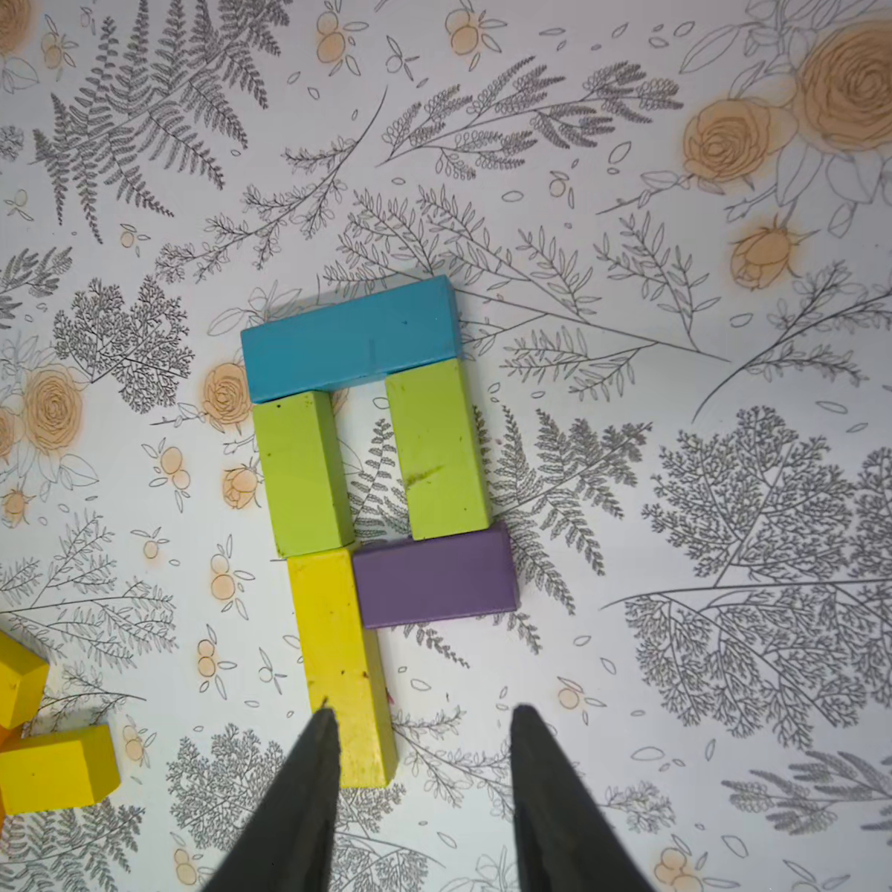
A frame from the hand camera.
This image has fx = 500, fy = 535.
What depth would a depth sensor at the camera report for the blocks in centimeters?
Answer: 20.1
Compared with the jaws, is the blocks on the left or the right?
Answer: left
